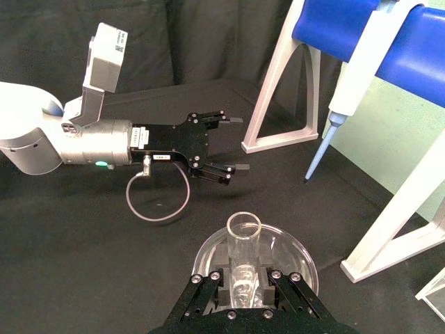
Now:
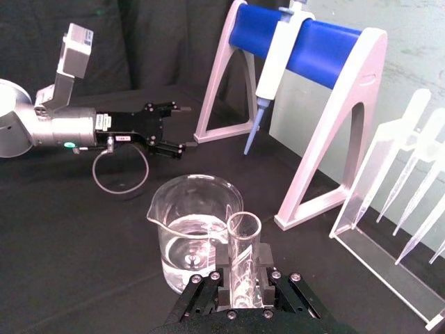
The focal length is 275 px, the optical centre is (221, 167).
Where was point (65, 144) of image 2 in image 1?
[96, 163]
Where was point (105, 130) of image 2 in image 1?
[141, 148]
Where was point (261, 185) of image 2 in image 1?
[322, 213]
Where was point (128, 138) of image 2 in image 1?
[168, 157]
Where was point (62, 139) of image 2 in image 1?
[92, 158]
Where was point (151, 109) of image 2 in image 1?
[195, 121]
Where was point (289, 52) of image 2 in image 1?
[383, 54]
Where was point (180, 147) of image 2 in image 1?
[228, 171]
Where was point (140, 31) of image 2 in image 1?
[186, 20]
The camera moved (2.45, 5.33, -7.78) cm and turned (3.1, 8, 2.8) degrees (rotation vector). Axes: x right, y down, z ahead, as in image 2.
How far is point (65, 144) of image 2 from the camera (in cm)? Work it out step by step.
In image 1: (96, 163)
Lens distortion: small
Without the rotation = (96, 163) rotated by (-3.1, -8, -2.8) degrees = (46, 186)
Shift in y = 186 − 144 = 42 px
Pixels from centre = 186 − 167 = 19 px
Depth = (focal length × move down − pixels from centre × move ahead) ÷ shift = (275 × 5.33 − 19 × (-7.78)) ÷ 42 = (1465.75 − (-147.82)) ÷ 42 = 1613.57 ÷ 42 = 38.4 cm
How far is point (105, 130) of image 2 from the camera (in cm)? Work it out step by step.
In image 1: (141, 148)
Lens distortion: small
Without the rotation = (141, 148) rotated by (-3.1, -8, -2.8) degrees = (97, 167)
Shift in y = 167 − 130 = 37 px
Pixels from centre = 167 − 167 = 0 px
Depth = (focal length × move down − pixels from centre × move ahead) ÷ shift = (275 × 5.33 − 0 × (-7.78)) ÷ 37 = (1465.75 − 0) ÷ 37 = 1465.75 ÷ 37 = 39.6 cm
